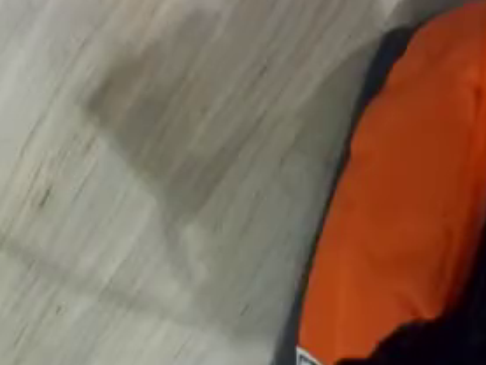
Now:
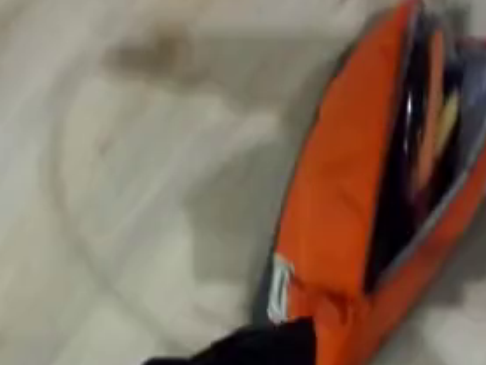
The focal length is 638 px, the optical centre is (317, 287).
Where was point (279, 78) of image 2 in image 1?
[285, 84]
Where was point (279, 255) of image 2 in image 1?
[305, 351]
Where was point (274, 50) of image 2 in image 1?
[275, 43]
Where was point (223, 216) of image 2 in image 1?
[215, 280]
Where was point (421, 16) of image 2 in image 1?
out of view
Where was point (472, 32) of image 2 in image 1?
out of view
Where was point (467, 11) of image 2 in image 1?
out of view
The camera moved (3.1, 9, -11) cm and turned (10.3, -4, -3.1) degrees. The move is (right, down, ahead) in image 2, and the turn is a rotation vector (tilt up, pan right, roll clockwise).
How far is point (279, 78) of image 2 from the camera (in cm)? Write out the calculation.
Same point in image 1: (285, 84)
Lens distortion: small
With the camera's turn undone = (285, 84) rotated by (-10.3, 4, 3.1) degrees = (338, 205)
Parallax in y = 205 - 78 = 127 px
Pixels from centre = 205 - 287 = -82 px
Depth = (focal length × move down - pixels from centre × move ahead) / parallax = (638 × 9 - (-82) × (-11)) / 127 = (5742 - 902) / 127 = 4840 / 127 = 38.1 cm
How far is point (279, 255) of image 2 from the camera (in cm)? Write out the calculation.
Same point in image 1: (305, 351)
Lens distortion: small
With the camera's turn undone = (305, 351) rotated by (-10.3, 4, 3.1) degrees = (343, 471)
Parallax in y = 471 - 255 = 216 px
Pixels from centre = 471 - 287 = 184 px
Depth = (focal length × move down - pixels from centre × move ahead) / parallax = (638 × 9 - 184 × (-11)) / 216 = (5742 - (-2024)) / 216 = 7766 / 216 = 36.0 cm
